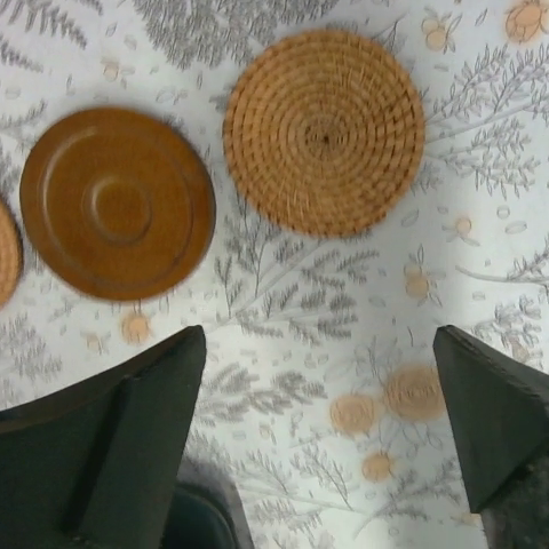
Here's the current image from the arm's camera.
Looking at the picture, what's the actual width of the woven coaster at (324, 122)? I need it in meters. Roughly 0.105 m.
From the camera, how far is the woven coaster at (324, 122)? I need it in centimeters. Depth: 23.6 cm.
